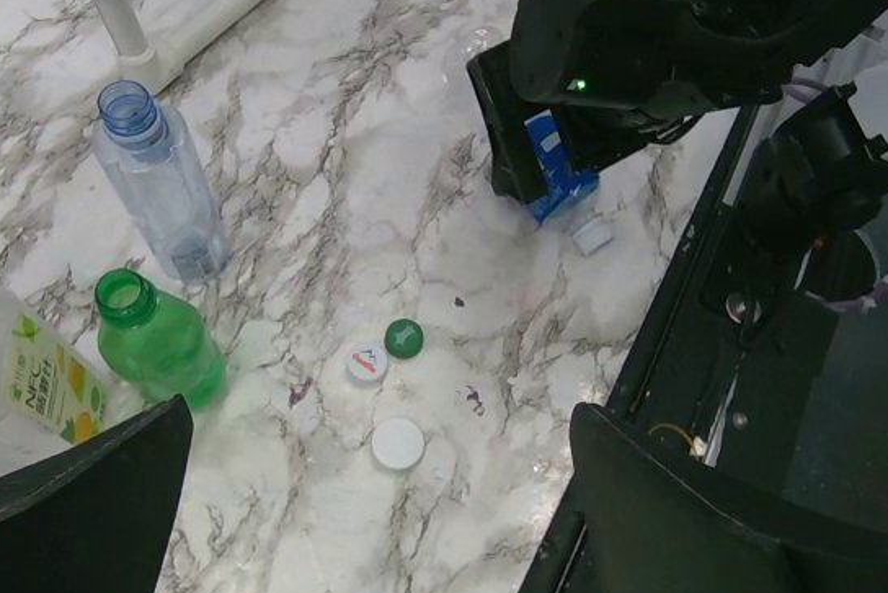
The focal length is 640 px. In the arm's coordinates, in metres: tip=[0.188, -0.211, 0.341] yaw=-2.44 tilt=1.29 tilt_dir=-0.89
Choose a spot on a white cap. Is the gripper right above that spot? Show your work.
White cap: at (397, 443)
Spot straight below the gripper: (360, 551)
Error right in the image ≈ 0.025 m
Error up in the image ≈ 0.074 m
Image right, in the arm's axes = (cos(yaw), sin(yaw)) = (cos(-2.44), sin(-2.44)) = (-0.764, -0.645)
Image up, in the arm's axes = (-sin(yaw), cos(yaw)) = (0.645, -0.764)
Move = error right × image right + error up × image up = 0.025 × (-0.764, -0.645) + 0.074 × (0.645, -0.764) = (0.029, -0.073) m
Goal = tip + move = (0.188, -0.211) + (0.029, -0.073) = (0.217, -0.284) m
Length of the move = √(0.029² + (-0.073)²) = 0.079 m
Lined up (within 0.02 m)? 0.079 ≥ 0.02, so no
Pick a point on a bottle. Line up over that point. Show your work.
Bottle: at (144, 147)
Spot straight below the gripper: (360, 551)
Error right in the image ≈ -0.132 m
Error up in the image ≈ 0.203 m
Image right, in the arm's axes = (cos(yaw), sin(yaw)) = (cos(-2.44), sin(-2.44)) = (-0.764, -0.645)
Image up, in the arm's axes = (-sin(yaw), cos(yaw)) = (0.645, -0.764)
Move = error right × image right + error up × image up = -0.132 × (-0.764, -0.645) + 0.203 × (0.645, -0.764) = (0.232, -0.070) m
Goal = tip + move = (0.188, -0.211) + (0.232, -0.070) = (0.420, -0.281) m
Length of the move = √(0.232² + (-0.070)²) = 0.242 m
Lined up before the move (within 0.02 m)? 0.242 ≥ 0.02, so no
